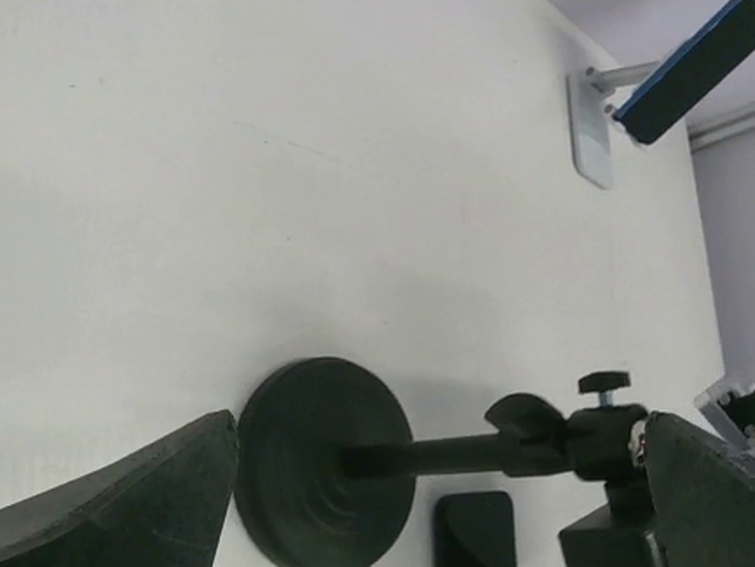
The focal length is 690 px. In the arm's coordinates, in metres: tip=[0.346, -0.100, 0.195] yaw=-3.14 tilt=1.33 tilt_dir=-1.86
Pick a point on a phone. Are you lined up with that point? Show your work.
Phone: pixel (471, 529)
Going straight down, the gripper lands at: (83, 487)
Gap right in the image: about 0.229 m
Gap up in the image: about -0.005 m
Image right, in the arm's axes = (cos(yaw), sin(yaw)) = (cos(-3.14), sin(-3.14)) = (-1.000, -0.002)
Image up, in the arm's axes = (-sin(yaw), cos(yaw)) = (0.002, -1.000)
Move = gap right * image right + gap up * image up = 0.229 * (-1.000, -0.002) + (-0.005) * (0.002, -1.000) = (-0.229, 0.005) m
Target = tip + move = (0.346, -0.100) + (-0.229, 0.005) = (0.117, -0.095) m
Length of the move = sqrt((-0.229)^2 + 0.005^2) = 0.229 m
Lined up (within 0.02 m)? 0.229 >= 0.02, so no
